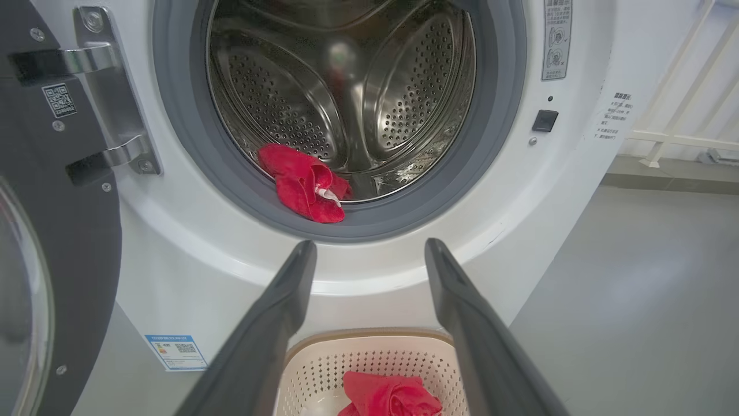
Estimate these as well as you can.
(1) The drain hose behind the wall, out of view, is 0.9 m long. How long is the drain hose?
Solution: 0.9 m
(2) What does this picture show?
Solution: A gripper is in front of a white front-loading washing machine with a red cloth at the drum opening and another in a basket below.
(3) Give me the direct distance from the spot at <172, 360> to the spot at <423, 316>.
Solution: 40.3 cm.
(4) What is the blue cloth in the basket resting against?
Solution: The cloth in the basket is red, not blue.
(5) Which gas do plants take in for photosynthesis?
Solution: Carbon dioxide
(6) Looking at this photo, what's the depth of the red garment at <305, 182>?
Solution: 33.7 cm.
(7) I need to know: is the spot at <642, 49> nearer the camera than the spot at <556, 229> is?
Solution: Yes.
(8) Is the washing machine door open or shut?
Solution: It is open.
